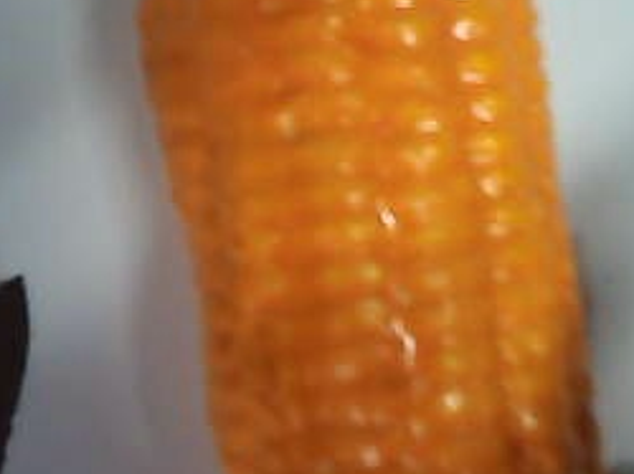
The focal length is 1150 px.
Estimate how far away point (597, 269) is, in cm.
17.5
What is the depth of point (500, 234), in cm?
12.9
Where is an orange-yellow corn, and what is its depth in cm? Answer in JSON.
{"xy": [343, 69], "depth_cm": 12.9}
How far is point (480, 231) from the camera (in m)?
0.129
